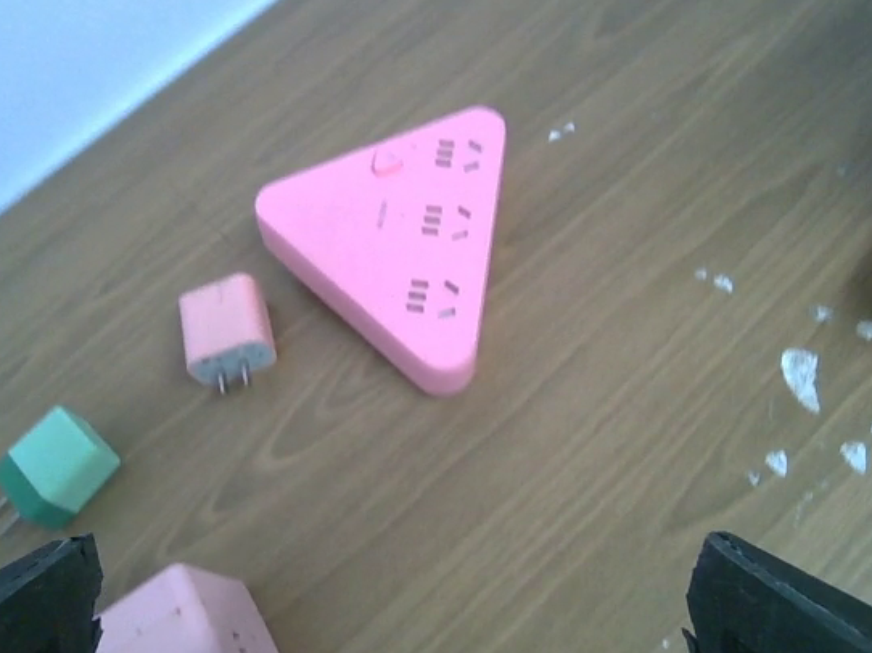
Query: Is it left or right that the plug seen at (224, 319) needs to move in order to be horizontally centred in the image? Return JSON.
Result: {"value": "right"}
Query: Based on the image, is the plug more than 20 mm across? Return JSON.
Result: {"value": true}
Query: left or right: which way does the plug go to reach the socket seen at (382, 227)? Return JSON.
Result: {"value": "right"}
